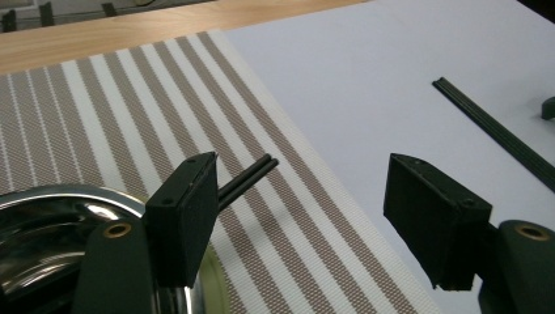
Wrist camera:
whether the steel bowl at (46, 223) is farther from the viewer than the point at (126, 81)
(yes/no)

No.

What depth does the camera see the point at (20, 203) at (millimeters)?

Around 132 mm.

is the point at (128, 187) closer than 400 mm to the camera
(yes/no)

Yes.

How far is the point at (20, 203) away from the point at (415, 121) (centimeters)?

Around 29.4 cm.

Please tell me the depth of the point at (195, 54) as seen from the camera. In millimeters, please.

Around 279 mm.

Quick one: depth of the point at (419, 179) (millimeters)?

Around 83 mm.

